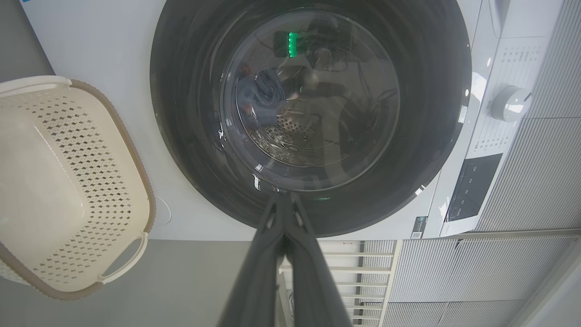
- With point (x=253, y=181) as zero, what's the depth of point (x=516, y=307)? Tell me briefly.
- Relative to point (x=253, y=181), point (x=516, y=307) is further back by 363 millimeters.
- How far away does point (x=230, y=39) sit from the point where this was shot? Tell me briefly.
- The camera sees point (x=230, y=39) at a depth of 316 millimeters.
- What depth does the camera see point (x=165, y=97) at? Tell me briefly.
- The camera sees point (x=165, y=97) at a depth of 340 millimeters.
